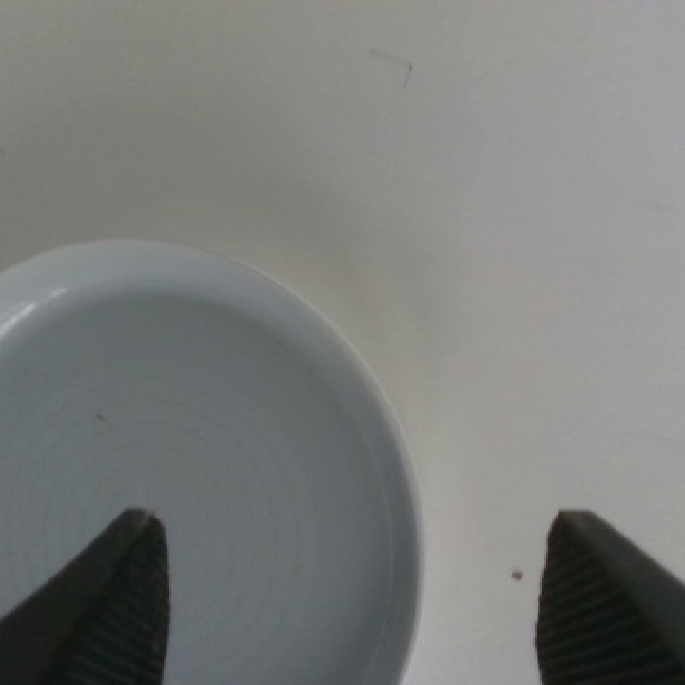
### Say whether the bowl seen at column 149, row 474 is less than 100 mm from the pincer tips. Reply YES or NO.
NO

